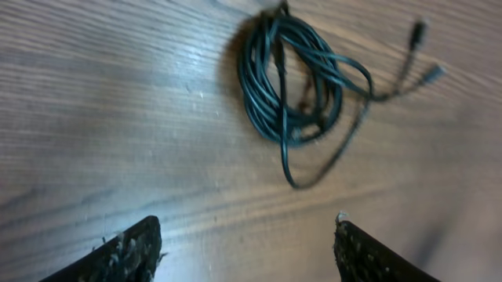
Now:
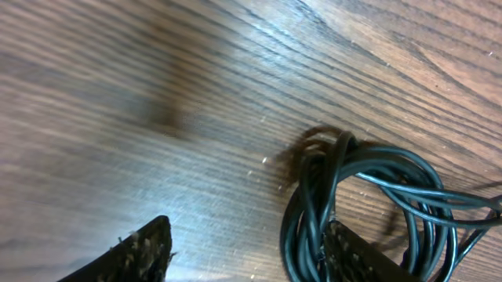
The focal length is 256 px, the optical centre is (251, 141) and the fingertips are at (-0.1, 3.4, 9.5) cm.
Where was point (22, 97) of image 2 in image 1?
[24, 78]
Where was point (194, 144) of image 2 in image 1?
[152, 92]
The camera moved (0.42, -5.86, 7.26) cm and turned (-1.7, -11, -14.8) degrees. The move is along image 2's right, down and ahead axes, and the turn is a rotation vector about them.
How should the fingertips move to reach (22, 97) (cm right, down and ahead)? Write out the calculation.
Match in image 1: (24, 78)
Lens distortion: small
Without the rotation = (24, 78) rotated by (1.7, 11, 14.8) degrees = (118, 35)
Disparity in x = 118 - 22 = 96 px
Pixels from centre = 118 - 251 = -133 px
Depth = (focal length * move right - pixels from centre * move ahead) / disparity = (256 * 0.42 - (-133) * 7.26) / 96 = (107.52 - (-965.58)) / 96 = 1073.1 / 96 = 11.2 cm
Right of the camera ~ -10.2 cm
Down from the camera ~ -1.9 cm
From the fingertips = (right, down, depth) - fingertips = (-10.2, -1.9, 11.2) - (-0.1, 3.4, 9.5) = (-10.1, -5.3, 1.7) cm
Between the fingers? no
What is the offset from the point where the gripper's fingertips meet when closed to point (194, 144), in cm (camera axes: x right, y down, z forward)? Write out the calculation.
Match in image 1: (152, 92)
Lens distortion: small
Without the rotation = (152, 92) rotated by (1.7, 11, 14.8) degrees = (220, 70)
Disparity in y = 70 - 144 = -74 px
Pixels from centre = 70 - 141 = -71 px
Depth = (focal length * move down - pixels from centre * move ahead) / disparity = (256 * (-5.86) - (-71) * 7.26) / (-74) = (-1500.16 - (-515.46)) / (-74) = -984.7 / (-74) = 13.3 cm
Right of the camera = (x - centre x) * depth / focal length = (194 - 251) * 13.3 / 256 = -3.0 cm
Down from the camera = (y - centre y) * depth / focal length = (144 - 141) * 13.3 / 256 = 0.2 cm
From the fingertips = (right, down, depth) - fingertips = (-3.0, 0.2, 13.3) - (-0.1, 3.4, 9.5) = (-2.9, -3.2, 3.8) cm
Between the fingers? no
